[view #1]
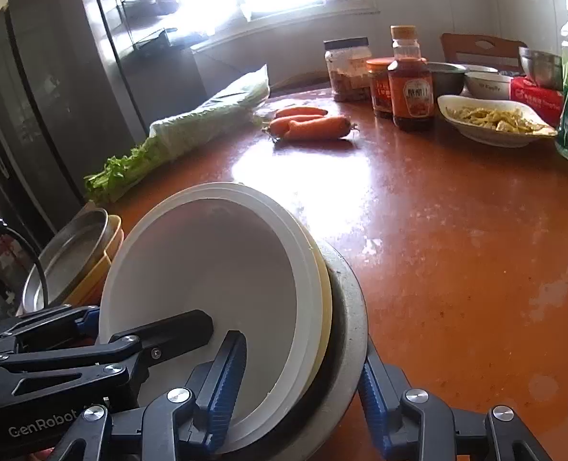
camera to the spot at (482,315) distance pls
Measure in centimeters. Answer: about 14.0 centimetres
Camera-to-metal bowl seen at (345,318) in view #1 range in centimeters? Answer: about 9.9 centimetres
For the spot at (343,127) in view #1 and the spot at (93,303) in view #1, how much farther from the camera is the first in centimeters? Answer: about 15.3 centimetres
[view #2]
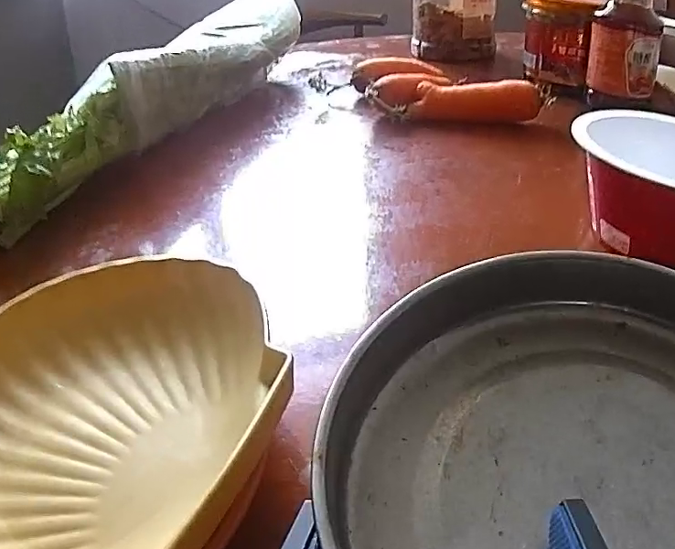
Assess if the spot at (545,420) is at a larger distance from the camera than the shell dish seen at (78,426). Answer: no
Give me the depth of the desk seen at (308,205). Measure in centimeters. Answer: about 31.6 centimetres
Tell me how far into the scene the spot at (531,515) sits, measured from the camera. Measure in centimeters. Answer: about 12.1 centimetres
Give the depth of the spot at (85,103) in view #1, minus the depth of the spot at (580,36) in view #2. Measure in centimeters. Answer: 38.3 centimetres
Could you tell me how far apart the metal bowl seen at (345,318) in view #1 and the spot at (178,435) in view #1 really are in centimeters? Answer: about 6.7 centimetres
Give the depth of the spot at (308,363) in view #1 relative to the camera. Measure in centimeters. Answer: about 8.1 centimetres
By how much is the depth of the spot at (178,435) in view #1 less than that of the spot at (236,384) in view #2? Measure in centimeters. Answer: 11.4 centimetres
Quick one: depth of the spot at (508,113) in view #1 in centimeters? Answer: about 31.5 centimetres
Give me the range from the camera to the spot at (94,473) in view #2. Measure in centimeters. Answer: about 16.3 centimetres
